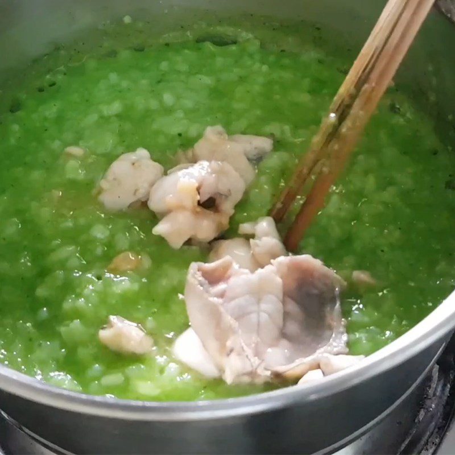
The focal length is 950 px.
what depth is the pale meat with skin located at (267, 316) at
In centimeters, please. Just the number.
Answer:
39.2
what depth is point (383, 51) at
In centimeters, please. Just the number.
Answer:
38.0
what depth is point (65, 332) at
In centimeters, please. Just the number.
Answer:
39.9
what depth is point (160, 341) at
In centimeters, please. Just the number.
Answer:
39.9
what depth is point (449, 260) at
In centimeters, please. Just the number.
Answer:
43.0
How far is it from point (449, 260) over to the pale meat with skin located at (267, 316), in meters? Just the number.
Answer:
0.095
